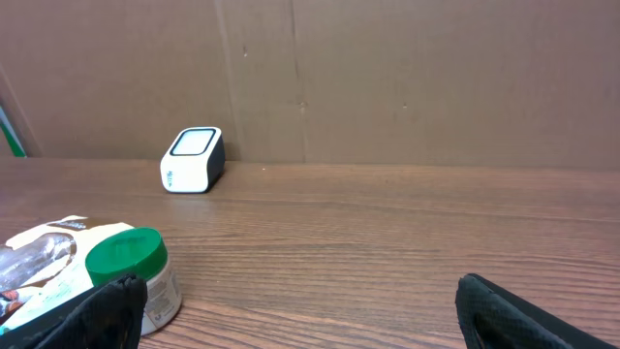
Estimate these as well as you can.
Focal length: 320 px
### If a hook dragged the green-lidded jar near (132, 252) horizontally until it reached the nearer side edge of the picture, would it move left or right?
left

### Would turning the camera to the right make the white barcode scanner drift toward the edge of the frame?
yes

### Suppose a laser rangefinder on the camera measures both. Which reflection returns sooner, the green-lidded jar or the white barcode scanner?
the green-lidded jar

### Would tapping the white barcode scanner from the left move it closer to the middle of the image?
yes

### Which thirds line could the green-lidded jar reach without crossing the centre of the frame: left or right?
left

